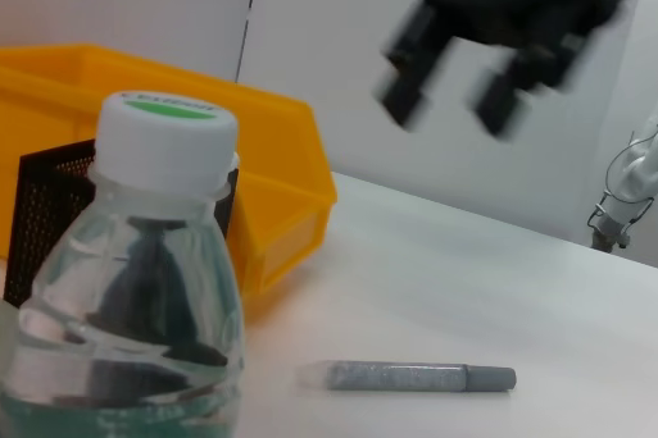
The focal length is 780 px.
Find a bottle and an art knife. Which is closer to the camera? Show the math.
Bottle: at (134, 310), depth ≈ 18.1 cm
Art knife: at (413, 375), depth ≈ 43.2 cm
Depths: 18.1 < 43.2
Closer to the camera: bottle
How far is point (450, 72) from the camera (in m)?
0.816
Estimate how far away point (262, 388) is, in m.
0.399
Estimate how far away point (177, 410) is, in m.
0.185
